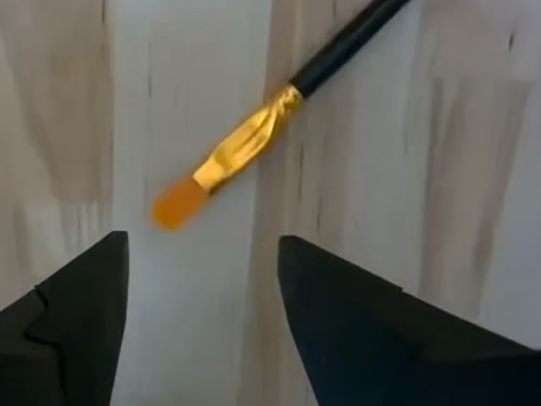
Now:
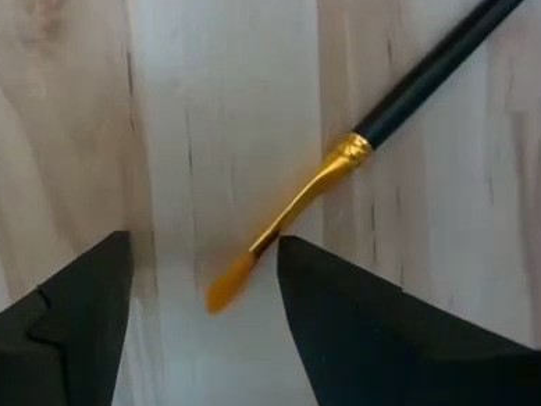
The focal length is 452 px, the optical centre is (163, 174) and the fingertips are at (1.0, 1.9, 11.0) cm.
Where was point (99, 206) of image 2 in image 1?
[68, 121]
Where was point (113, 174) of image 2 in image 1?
[82, 94]
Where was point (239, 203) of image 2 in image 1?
[187, 129]
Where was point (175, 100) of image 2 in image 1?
[141, 33]
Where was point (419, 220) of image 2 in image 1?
[339, 162]
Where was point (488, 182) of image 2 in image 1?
[405, 135]
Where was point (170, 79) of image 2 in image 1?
[138, 14]
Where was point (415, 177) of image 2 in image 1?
[339, 125]
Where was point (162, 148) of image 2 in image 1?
[126, 76]
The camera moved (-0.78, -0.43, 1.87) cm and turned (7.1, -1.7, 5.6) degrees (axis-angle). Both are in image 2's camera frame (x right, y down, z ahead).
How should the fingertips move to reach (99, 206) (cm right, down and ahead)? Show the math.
Same point in image 1: (68, 121)
Lens distortion: small
With the camera's turn undone = (68, 121) rotated by (-7.1, 1.7, -5.6) degrees = (80, 186)
Parallax in y = 186 - 206 = -20 px
Pixels from centre = 186 - 174 = 12 px
Depth = (focal length * move down - pixels from centre * move ahead) / parallax = (452 * (-0.43) - 12 * 1.87) / (-20) = (-194.36 - 22.44) / (-20) = -216.8 / (-20) = 10.8 cm
Right of the camera = (x - centre x) * depth / focal length = (99 - 163) * 10.8 / 452 = -1.5 cm
Down from the camera = (y - centre y) * depth / focal length = (206 - 174) * 10.8 / 452 = 0.8 cm
Offset = (right, down, depth) - fingertips = (-1.5, 0.8, 10.8) - (1.0, 1.9, 11.0) = (-2.5, -1.1, -0.2) cm
If I closed now, would that point be between the fingertips? maybe
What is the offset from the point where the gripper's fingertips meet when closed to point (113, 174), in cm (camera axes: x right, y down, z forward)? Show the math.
Same point in image 1: (82, 94)
Lens distortion: small
With the camera's turn undone = (82, 94) rotated by (-7.1, 1.7, -5.6) degrees = (92, 158)
Parallax in x = 92 - 113 = -21 px
Pixels from centre = 92 - 163 = -71 px
Depth = (focal length * move right - pixels from centre * move ahead) / parallax = (452 * (-0.78) - (-71) * 1.87) / (-21) = (-352.56 - (-132.77)) / (-21) = -219.79 / (-21) = 10.5 cm
Right of the camera = (x - centre x) * depth / focal length = (113 - 163) * 10.5 / 452 = -1.2 cm
Down from the camera = (y - centre y) * depth / focal length = (174 - 174) * 10.5 / 452 = 0.0 cm
Offset = (right, down, depth) - fingertips = (-1.2, 0.0, 10.5) - (1.0, 1.9, 11.0) = (-2.2, -1.9, -0.5) cm
If I closed now, would that point be between the fingertips? no
